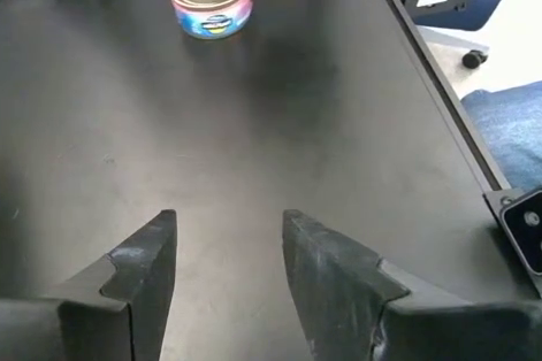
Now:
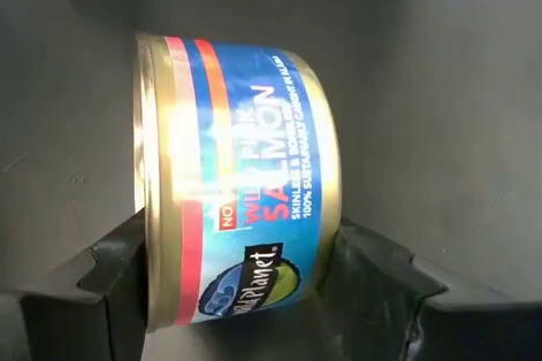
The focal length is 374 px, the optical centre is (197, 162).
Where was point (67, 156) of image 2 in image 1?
[94, 150]
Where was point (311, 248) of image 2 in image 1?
moved
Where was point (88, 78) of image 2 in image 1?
[100, 97]
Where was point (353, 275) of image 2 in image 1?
on the gripper
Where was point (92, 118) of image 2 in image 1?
[107, 125]
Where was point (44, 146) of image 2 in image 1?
[77, 144]
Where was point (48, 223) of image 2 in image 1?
[89, 191]
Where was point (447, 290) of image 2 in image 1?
on the gripper
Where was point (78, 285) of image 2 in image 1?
on the gripper
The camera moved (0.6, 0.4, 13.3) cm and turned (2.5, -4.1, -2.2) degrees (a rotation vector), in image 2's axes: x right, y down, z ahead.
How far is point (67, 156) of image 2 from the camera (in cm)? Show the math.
Match in image 1: (94, 150)
Lens distortion: small
Corrected for the turn = (94, 150) rotated by (-2.5, 4.1, 2.2) degrees = (123, 163)
Shift in x = 123 - 67 = 56 px
Pixels from centre = 123 - 197 = -74 px
Depth = (focal length × move right - pixels from centre × move ahead) / shift = (374 × 0.6 - (-74) × 13.3) / 56 = (224.4 - (-984.2)) / 56 = 1208.6 / 56 = 21.6 cm
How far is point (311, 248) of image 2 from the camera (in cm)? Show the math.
Match in image 1: it moved, so can't triangulate
Estimated depth ≈ 8.5 cm
